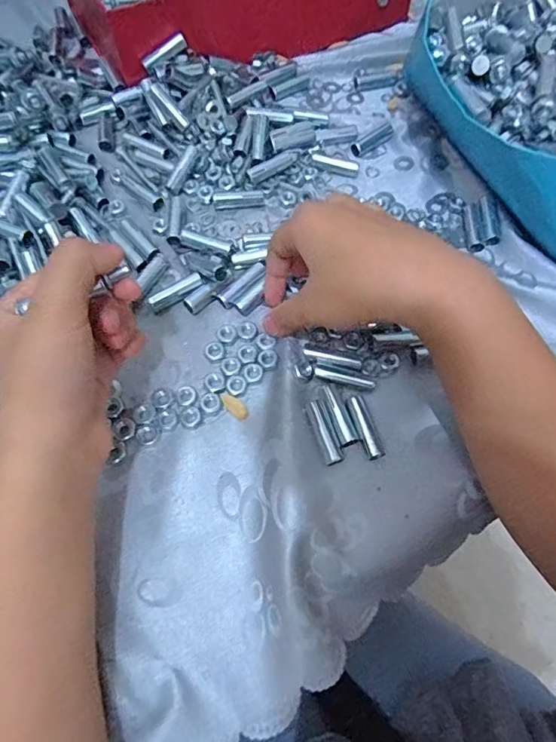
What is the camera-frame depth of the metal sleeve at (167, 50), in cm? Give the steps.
Edges: (143, 67), (185, 39)
Real span across the view ≈ 4.1 cm
Span in the image = sqrt((185 - 143)^2 + (67 - 39)^2) = 50 px
Focal length ≈ 470 px
Depth = focal length * real span / span in the image = 470 * 4.1 / 50 = 38.5 cm
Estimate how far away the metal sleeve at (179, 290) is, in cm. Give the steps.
Edges: (149, 308), (202, 278)
Real span across the view ≈ 4.2 cm
Span in the image = sqrt((202 - 149)^2 + (308 - 278)^2) = 61 px
Depth = focal length * real span / span in the image = 470 * 4.2 / 61 = 32.4 cm
